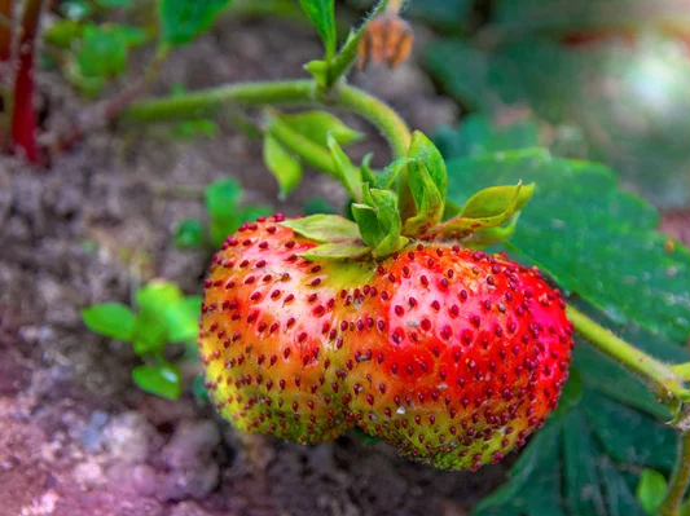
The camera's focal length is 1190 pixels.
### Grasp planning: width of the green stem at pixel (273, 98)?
Best guess: 0.3 centimeters.

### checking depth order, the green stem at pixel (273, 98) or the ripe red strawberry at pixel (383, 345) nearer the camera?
Going with the ripe red strawberry.

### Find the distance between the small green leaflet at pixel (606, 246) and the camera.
It's 15.9 centimeters away.

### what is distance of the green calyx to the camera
Around 14.0 centimeters.

